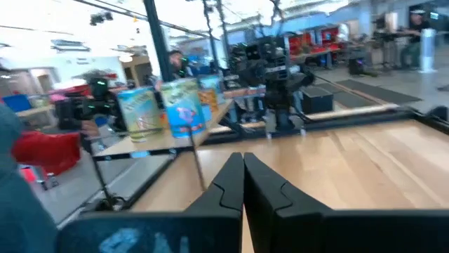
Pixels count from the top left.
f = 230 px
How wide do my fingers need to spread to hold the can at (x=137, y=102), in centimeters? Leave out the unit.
6.4
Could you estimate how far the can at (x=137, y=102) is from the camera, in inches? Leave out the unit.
16.8
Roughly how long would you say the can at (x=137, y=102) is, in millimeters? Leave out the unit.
90
